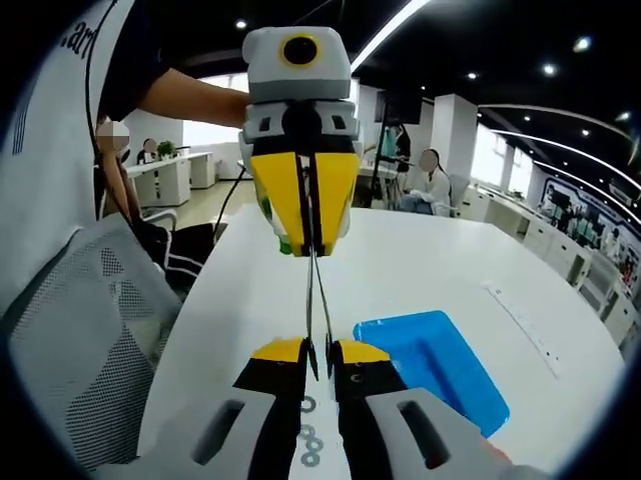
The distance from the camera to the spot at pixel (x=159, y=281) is 225 mm.
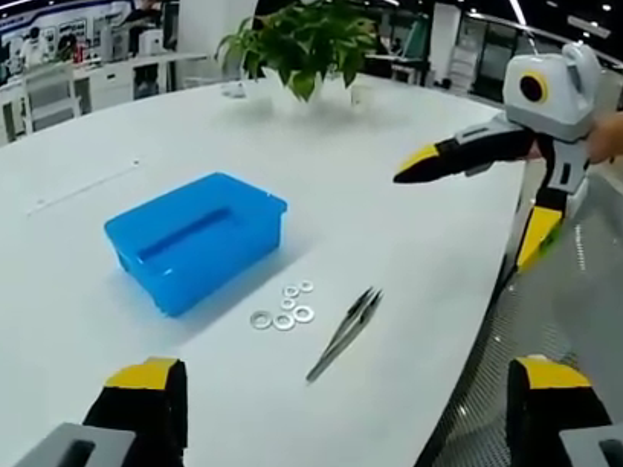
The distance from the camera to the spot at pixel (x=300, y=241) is 372 mm.
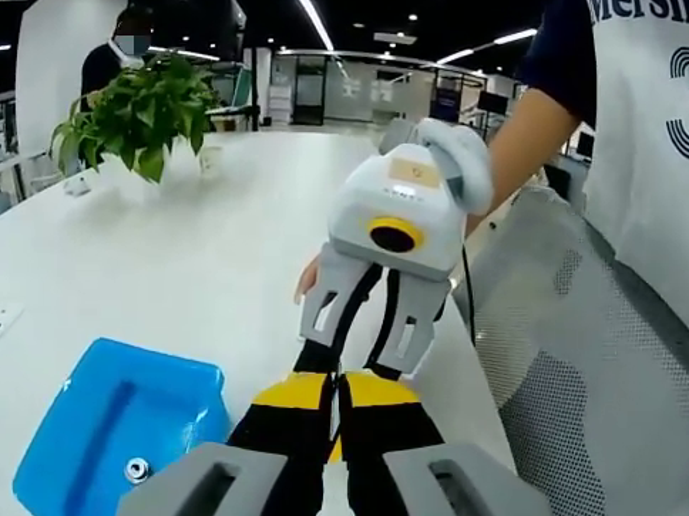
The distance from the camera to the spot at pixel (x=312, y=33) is 4316 mm.
